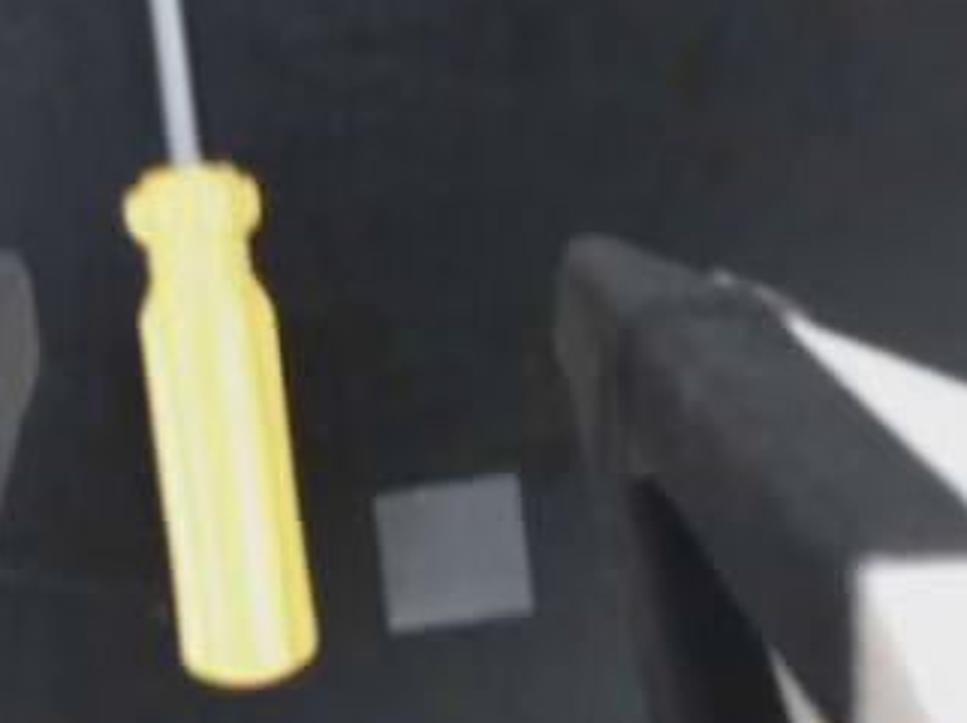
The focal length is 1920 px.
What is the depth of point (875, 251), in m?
0.27
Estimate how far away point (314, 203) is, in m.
0.27
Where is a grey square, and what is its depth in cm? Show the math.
Pixel: (456, 555)
Opposite edges: (381, 561), (528, 543)
Span in pixels = sqrt((528 - 381)**2 + (561 - 543)**2) = 148 px
Real span ~ 2.1 cm
Depth = focal length * real span / span in pixels = 1920 * 2.1 / 148 = 27.2 cm
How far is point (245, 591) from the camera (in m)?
0.25
